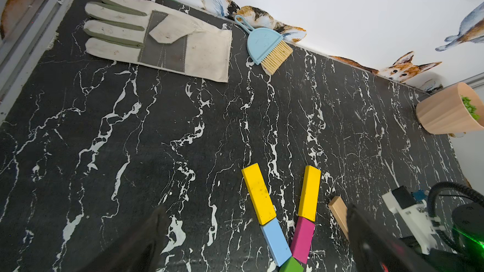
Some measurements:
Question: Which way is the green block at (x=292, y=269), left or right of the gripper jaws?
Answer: right

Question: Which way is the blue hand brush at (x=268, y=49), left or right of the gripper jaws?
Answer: right

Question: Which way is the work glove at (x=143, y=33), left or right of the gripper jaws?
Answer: left

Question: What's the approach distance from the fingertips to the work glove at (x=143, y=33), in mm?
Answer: 301 mm

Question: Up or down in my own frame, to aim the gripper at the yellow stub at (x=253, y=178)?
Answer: down

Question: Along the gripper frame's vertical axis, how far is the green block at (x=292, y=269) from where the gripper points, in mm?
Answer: down 253 mm

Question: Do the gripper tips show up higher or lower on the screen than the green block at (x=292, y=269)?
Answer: higher

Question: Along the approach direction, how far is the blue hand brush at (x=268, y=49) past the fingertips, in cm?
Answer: 39.8 cm

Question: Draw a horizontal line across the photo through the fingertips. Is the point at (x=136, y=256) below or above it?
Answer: below

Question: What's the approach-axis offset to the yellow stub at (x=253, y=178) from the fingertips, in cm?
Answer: 17.2 cm

